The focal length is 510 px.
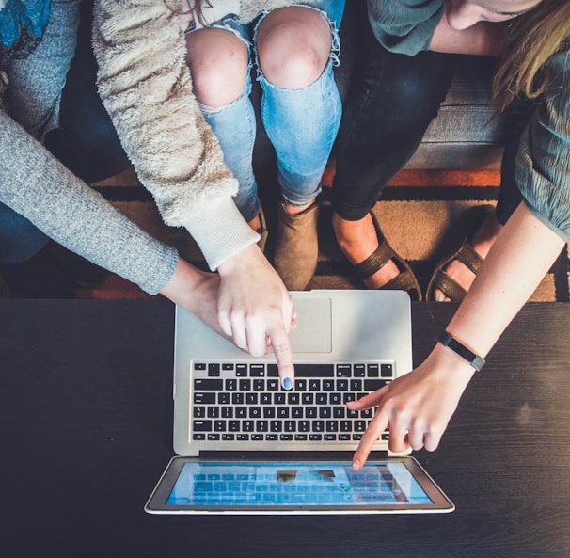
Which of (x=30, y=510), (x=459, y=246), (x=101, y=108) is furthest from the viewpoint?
(x=459, y=246)

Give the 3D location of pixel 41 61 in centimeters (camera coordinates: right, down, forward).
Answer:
(-40, -36, 84)

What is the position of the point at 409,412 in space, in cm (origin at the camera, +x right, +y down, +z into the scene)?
(16, 17, 65)

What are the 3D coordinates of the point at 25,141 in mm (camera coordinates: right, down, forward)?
(-347, -184, 683)

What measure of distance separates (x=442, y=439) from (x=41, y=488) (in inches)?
22.0

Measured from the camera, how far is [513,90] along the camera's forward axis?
80cm

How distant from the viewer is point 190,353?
2.36 ft

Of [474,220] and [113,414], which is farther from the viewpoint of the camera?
[474,220]

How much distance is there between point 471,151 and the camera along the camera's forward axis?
112 cm

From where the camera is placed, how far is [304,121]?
2.73ft

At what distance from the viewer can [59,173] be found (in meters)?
0.69

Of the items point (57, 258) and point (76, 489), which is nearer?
point (76, 489)

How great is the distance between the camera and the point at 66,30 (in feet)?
2.77

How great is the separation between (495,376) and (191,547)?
48cm

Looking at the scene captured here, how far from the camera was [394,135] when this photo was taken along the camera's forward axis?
0.94 meters

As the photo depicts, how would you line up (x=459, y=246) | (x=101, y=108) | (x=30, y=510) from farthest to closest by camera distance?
(x=459, y=246)
(x=101, y=108)
(x=30, y=510)

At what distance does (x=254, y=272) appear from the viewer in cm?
70

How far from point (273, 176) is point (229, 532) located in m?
0.78

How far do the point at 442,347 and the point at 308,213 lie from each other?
1.66ft

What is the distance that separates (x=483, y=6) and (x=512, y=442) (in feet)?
1.96

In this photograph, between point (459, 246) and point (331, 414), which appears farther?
point (459, 246)

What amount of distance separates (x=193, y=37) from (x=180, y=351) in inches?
19.0

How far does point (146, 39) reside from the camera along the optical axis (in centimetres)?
70
